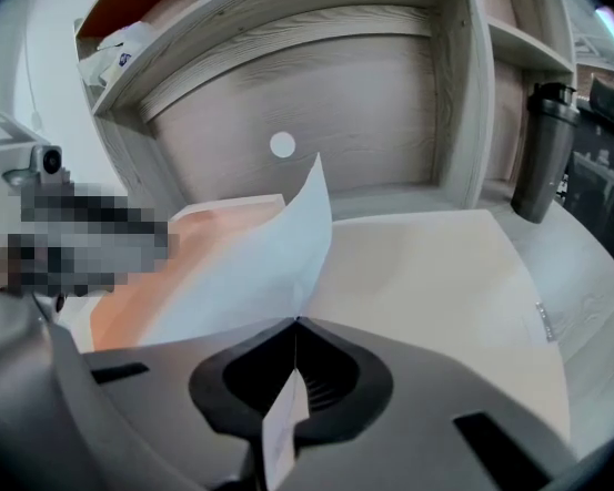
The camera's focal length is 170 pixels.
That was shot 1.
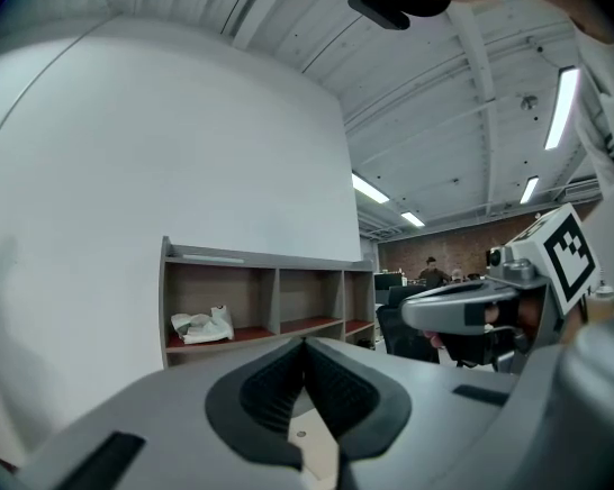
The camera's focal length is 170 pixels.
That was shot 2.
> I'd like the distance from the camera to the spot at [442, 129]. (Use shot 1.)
Its depth is about 21.1cm.
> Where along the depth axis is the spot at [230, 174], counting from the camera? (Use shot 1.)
The depth is 33.6cm.
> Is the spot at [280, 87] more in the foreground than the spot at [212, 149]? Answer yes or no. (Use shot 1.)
Yes
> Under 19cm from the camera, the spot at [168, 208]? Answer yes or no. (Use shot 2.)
No
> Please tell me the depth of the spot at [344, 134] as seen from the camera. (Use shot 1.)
Roughly 26.7cm from the viewpoint.
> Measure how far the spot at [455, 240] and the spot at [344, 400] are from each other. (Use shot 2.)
I'd say 568.7cm.
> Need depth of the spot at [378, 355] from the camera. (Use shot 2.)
Close to 6.8cm.
